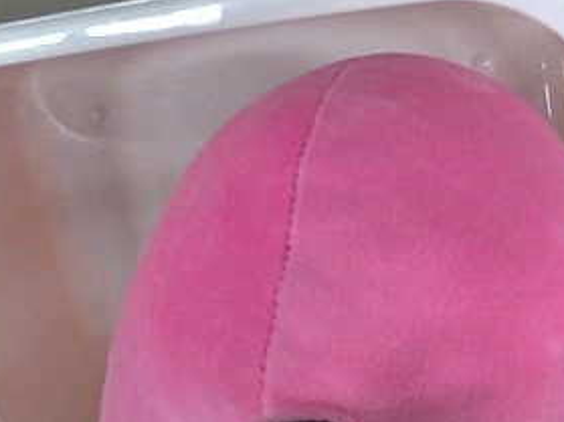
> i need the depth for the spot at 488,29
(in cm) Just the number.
34.7
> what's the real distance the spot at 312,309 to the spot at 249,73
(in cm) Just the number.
24.8
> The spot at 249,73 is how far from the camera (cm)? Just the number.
39.4
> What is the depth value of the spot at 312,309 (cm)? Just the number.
16.4
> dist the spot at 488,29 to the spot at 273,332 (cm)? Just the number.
23.3
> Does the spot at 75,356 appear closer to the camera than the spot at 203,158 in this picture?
No
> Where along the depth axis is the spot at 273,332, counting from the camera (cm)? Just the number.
16.3
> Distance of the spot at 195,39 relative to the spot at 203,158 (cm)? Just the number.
19.6
